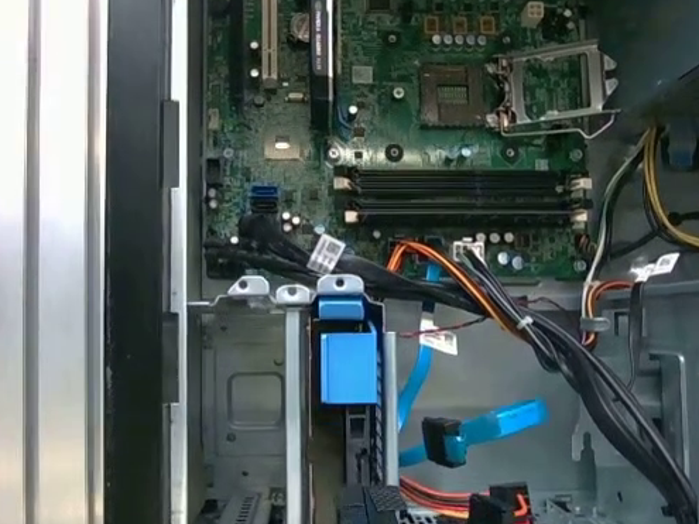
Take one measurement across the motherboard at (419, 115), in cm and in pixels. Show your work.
Actual span: about 21.7 cm
Endpoints: (206, 115), (548, 115)
Span in the image = 548 - 206 = 342 px
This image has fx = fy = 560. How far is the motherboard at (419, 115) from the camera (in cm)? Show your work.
Distance from the camera = focal length * actual span / span in the image = 560 * 21.7 / 342 = 35.5 cm
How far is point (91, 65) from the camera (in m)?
0.374
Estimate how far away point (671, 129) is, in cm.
35.2
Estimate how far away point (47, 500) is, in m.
0.358
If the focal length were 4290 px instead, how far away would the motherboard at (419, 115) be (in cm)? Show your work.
Distance from the camera = focal length * actual span / span in the image = 4290 * 21.7 / 342 = 272.2 cm
